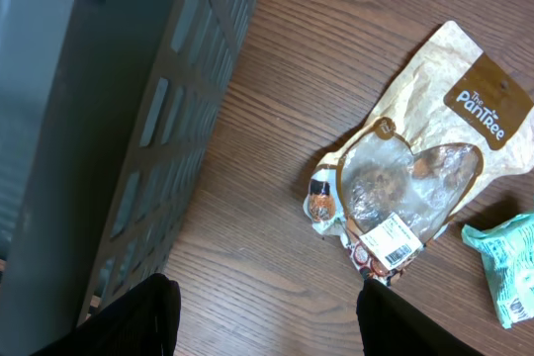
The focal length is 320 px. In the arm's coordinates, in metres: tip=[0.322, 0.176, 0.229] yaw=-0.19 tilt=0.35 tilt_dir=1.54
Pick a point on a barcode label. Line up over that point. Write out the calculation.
Barcode label: pixel (397, 256)
Where the gripper would land: (277, 187)
Offset right in the picture: about 0.114 m
Offset up in the picture: about -0.060 m
Picture right, in the arm's axes = (cos(yaw), sin(yaw)) = (cos(-0.19), sin(-0.19)) = (0.982, -0.189)
Picture up, in the arm's axes = (-sin(yaw), cos(yaw)) = (0.189, 0.982)
Move = offset right * picture right + offset up * picture up = 0.114 * (0.982, -0.189) + (-0.060) * (0.189, 0.982) = (0.101, -0.080) m
New position = tip + move = (0.322, 0.176) + (0.101, -0.080) = (0.423, 0.096) m
Distance to move = sqrt(0.101^2 + (-0.080)^2) = 0.129 m
Lined up before the move (within 0.02 m)? 0.129 >= 0.02, so no
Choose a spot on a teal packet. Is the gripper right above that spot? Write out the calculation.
Teal packet: pixel (533, 282)
Where the gripper would land: (277, 187)
Offset right in the picture: about 0.246 m
Offset up in the picture: about -0.083 m
Picture right, in the arm's axes = (cos(yaw), sin(yaw)) = (cos(-0.19), sin(-0.19)) = (0.982, -0.189)
Picture up, in the arm's axes = (-sin(yaw), cos(yaw)) = (0.189, 0.982)
Move = offset right * picture right + offset up * picture up = 0.246 * (0.982, -0.189) + (-0.083) * (0.189, 0.982) = (0.226, -0.128) m
New position = tip + move = (0.322, 0.176) + (0.226, -0.128) = (0.548, 0.048) m
Distance to move = sqrt(0.226^2 + (-0.128)^2) = 0.260 m
Lined up (within 0.02 m)? 0.260 >= 0.02, so no
